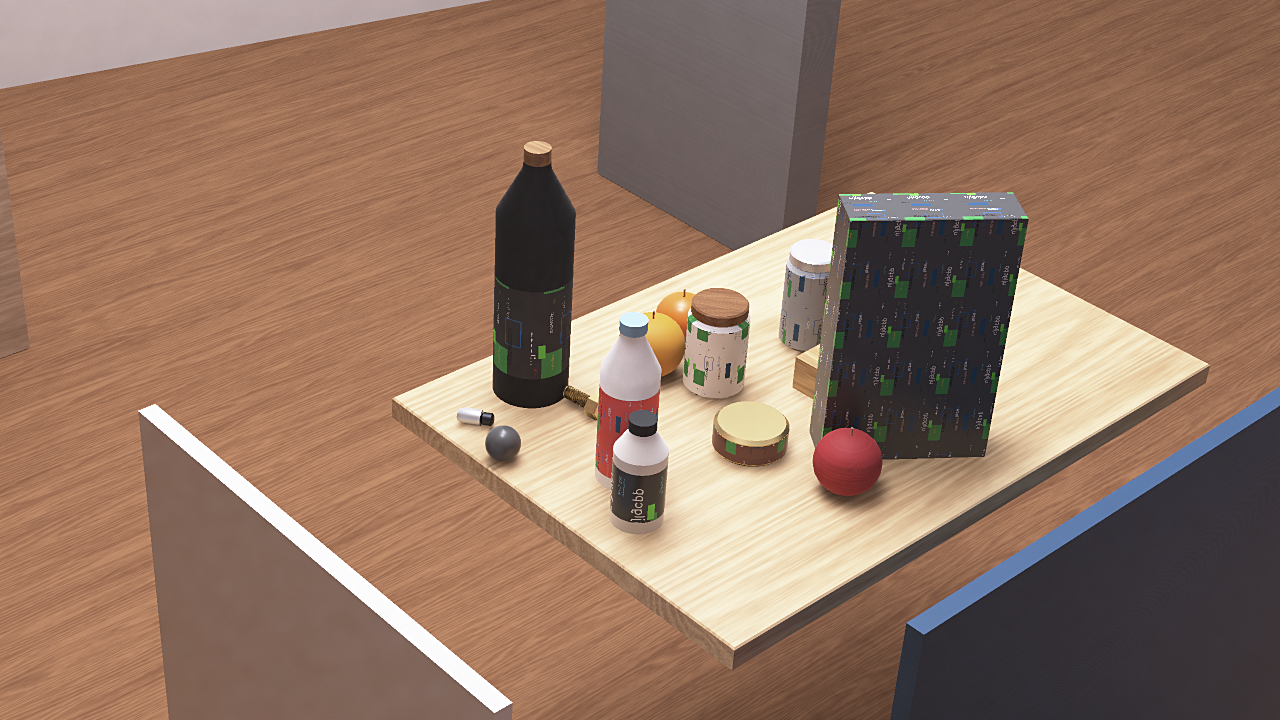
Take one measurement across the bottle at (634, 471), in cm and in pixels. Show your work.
True size: about 5.6 cm
Edges: (612, 470), (666, 474)
Apparent size = sqrt((666 - 612)^2 + (474 - 470)^2) = 54 px
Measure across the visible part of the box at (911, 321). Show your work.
True size: about 20.2 cm
Edges: (824, 310), (1007, 333)
Apparent size = sqrt((1007 - 824)^2 + (333 - 310)^2) = 184 px
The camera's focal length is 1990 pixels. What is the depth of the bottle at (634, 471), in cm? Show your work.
Depth = focal length * true size / apparent size = 1990 * 5.6 / 54 = 206.4 cm
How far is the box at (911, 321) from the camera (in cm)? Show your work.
Depth = focal length * true size / apparent size = 1990 * 20.2 / 184 = 218.5 cm
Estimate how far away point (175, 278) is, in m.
3.746
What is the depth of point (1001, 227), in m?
2.080
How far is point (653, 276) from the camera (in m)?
3.851
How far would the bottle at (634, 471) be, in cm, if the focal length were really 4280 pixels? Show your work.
Depth = focal length * true size / apparent size = 4280 * 5.6 / 54 = 443.9 cm
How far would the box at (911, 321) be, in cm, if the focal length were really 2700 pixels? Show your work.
Depth = focal length * true size / apparent size = 2700 * 20.2 / 184 = 296.4 cm
